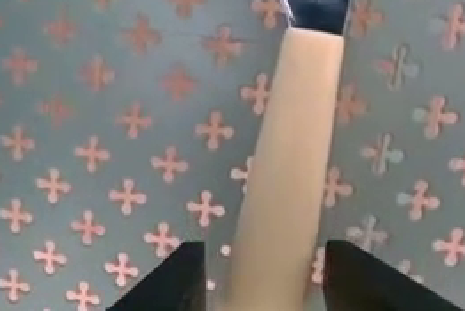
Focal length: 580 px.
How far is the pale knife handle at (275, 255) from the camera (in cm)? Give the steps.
True size: about 1.3 cm
Endpoints: (233, 249), (310, 261)
Size in pixels = sqrt((310 - 233)^2 + (261 - 249)^2) = 78 px
Depth = focal length * true size / size in pixels = 580 * 1.3 / 78 = 9.7 cm
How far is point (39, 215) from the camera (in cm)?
11.3
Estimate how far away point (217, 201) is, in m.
0.107
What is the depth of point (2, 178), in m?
0.112
